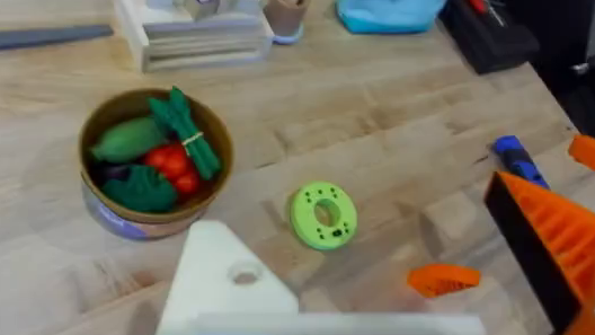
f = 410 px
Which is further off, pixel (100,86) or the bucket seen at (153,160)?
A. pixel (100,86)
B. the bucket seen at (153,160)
A
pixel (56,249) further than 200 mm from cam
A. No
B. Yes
B
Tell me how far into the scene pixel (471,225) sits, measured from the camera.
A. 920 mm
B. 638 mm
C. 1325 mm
B
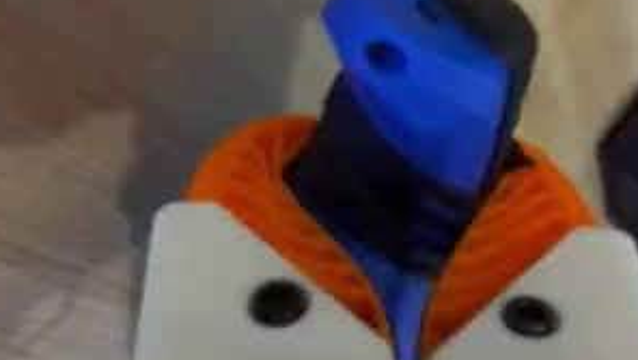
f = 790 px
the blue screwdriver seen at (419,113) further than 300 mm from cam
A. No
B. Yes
A
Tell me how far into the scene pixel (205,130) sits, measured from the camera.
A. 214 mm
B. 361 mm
A
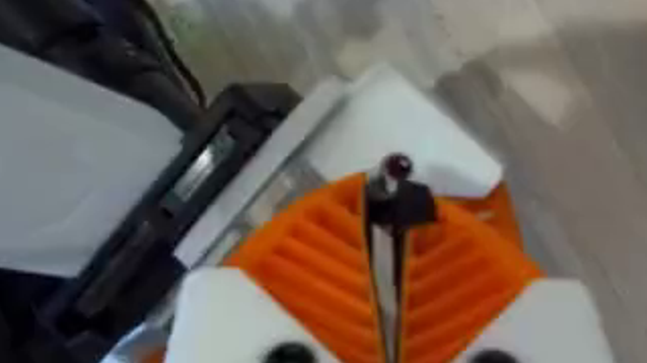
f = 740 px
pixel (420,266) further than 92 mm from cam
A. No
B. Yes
B
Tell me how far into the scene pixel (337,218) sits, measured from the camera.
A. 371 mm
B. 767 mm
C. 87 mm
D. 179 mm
D
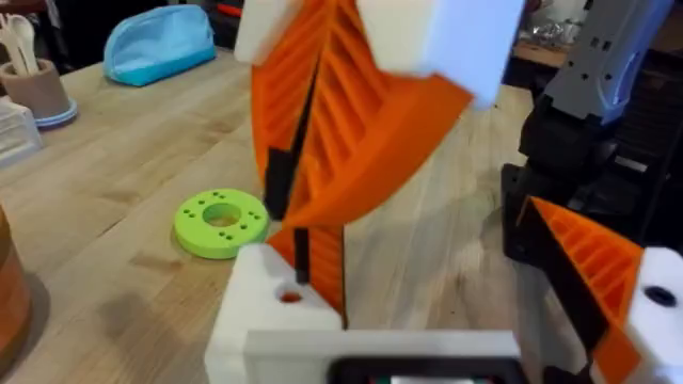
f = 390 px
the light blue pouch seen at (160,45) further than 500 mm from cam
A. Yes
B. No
A
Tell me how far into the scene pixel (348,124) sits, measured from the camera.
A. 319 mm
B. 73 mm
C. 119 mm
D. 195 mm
C
